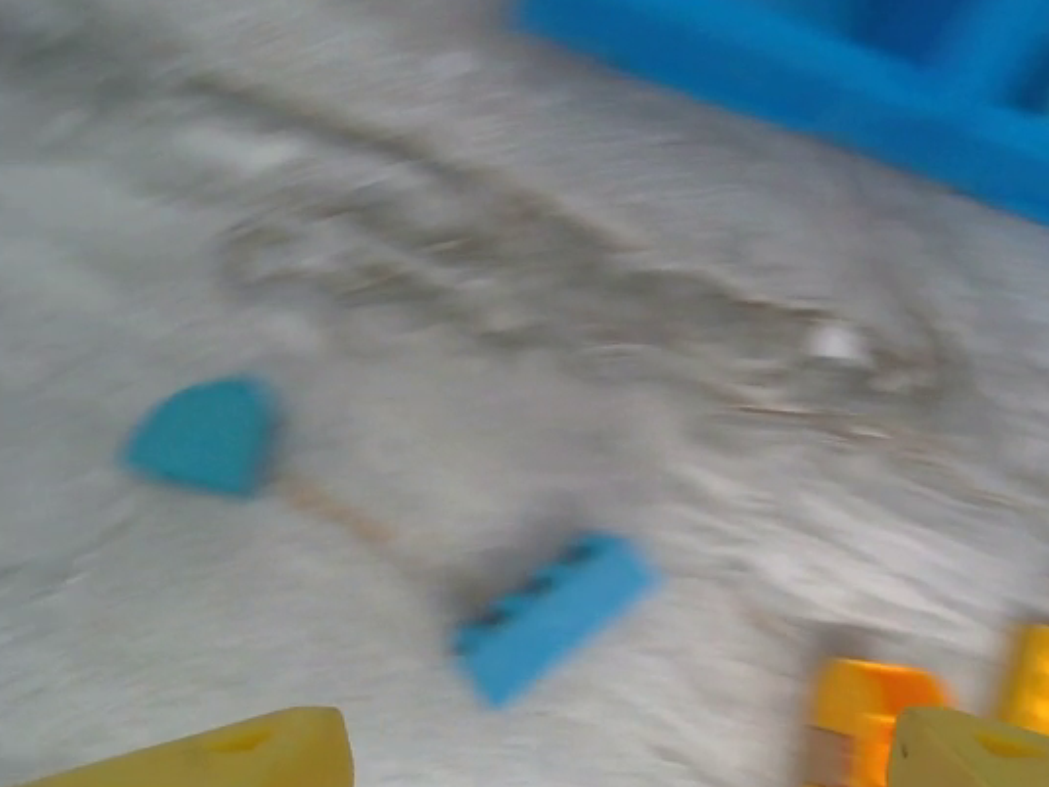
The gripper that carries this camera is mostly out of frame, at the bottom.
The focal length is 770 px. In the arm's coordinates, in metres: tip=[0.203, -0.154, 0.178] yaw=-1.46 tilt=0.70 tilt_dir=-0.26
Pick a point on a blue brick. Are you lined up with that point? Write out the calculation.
Blue brick: at (550, 613)
Spot straight below the gripper: (484, 672)
Gap right in the picture ≈ 0.019 m
Gap up in the picture ≈ 0.017 m
Picture right, in the arm's axes = (cos(yaw), sin(yaw)) = (cos(-1.46), sin(-1.46)) = (0.111, -0.994)
Picture up, in the arm's axes = (-sin(yaw), cos(yaw)) = (0.994, 0.111)
Move = gap right * picture right + gap up * picture up = 0.019 * (0.111, -0.994) + 0.017 * (0.994, 0.111) = (0.019, -0.017) m
Target = tip + move = (0.203, -0.154) + (0.019, -0.017) = (0.222, -0.171) m
Length of the move = sqrt(0.019^2 + (-0.017)^2) = 0.025 m
Lined up (within 0.02 m)? 0.025 >= 0.02, so no
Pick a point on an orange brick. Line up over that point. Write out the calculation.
Orange brick: at (864, 774)
Spot straight below the gripper: (484, 672)
Gap right in the picture ≈ 0.117 m
Gap up in the picture ≈ -0.033 m
Picture right, in the arm's axes = (cos(yaw), sin(yaw)) = (cos(-1.46), sin(-1.46)) = (0.111, -0.994)
Picture up, in the arm's axes = (-sin(yaw), cos(yaw)) = (0.994, 0.111)
Move = gap right * picture right + gap up * picture up = 0.117 * (0.111, -0.994) + (-0.033) * (0.994, 0.111) = (-0.020, -0.120) m
Target = tip + move = (0.203, -0.154) + (-0.020, -0.120) = (0.183, -0.274) m
Length of the move = sqrt((-0.020)^2 + (-0.120)^2) = 0.122 m
Lined up to begin with (within 0.02 m)? 0.122 >= 0.02, so no
